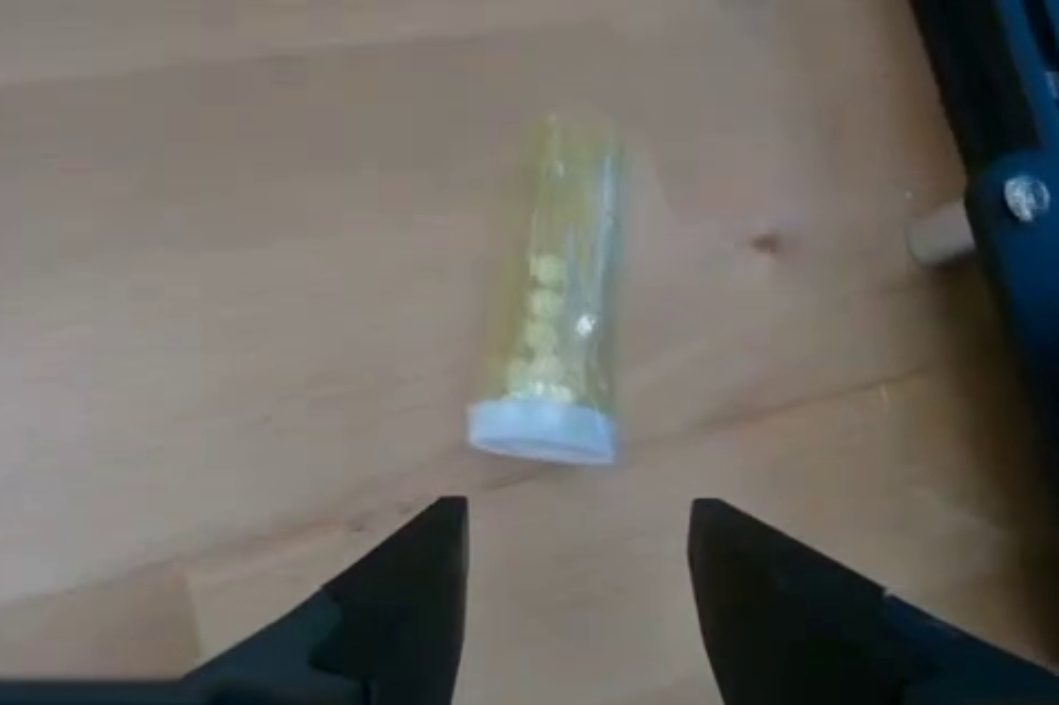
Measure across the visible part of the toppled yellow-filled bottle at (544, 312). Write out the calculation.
Actual span ≈ 7.1 cm
Opposite edges: (541, 458), (549, 120)
Apparent span = √((549 − 541)² + (458 − 120)²) = 338 px
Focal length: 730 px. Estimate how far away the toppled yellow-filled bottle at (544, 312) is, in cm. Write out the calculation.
Distance = focal length × actual span / apparent span = 730 × 7.1 / 338 = 15.3 cm
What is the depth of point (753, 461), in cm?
15.2
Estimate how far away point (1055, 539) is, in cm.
16.2
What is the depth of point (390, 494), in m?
0.138
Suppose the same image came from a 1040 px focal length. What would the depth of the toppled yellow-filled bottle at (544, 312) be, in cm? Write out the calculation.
Distance = focal length × actual span / apparent span = 1040 × 7.1 / 338 = 21.8 cm
